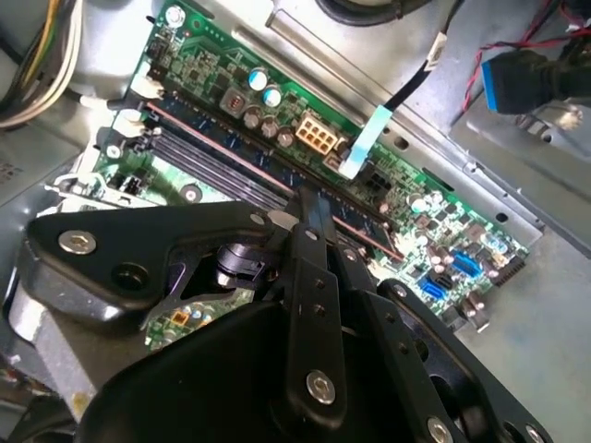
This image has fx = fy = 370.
1. What's the z-distance of pixel <118, 101> from the camera?
A. 115 millimeters
B. 53 millimeters
C. 170 millimeters
D. 78 millimeters
C
2. distance from camera to pixel <346, 48>?
A. 178 millimeters
B. 123 millimeters
A
3. Distance of pixel <106, 202> from the lens?
A. 179 millimeters
B. 351 millimeters
A
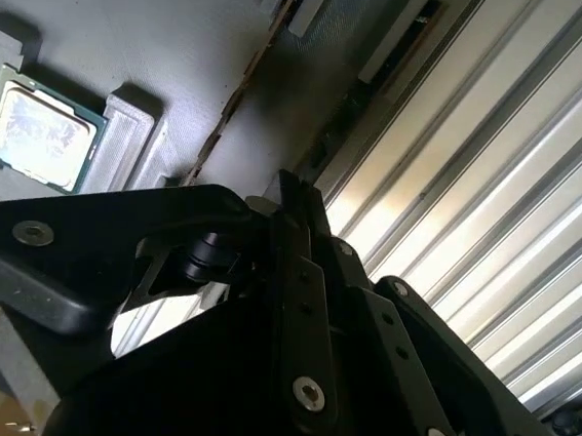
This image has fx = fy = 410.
4. What's the z-distance of pixel <520, 32> from the camera?
A. 148 millimeters
B. 103 millimeters
A
5. distance from camera to pixel <44, 380>?
A. 59 millimeters
B. 7 millimeters
C. 15 millimeters
D. 30 millimeters
A
6. Distance of pixel <272, 340> from the lens?
A. 104 millimeters
B. 70 millimeters
B
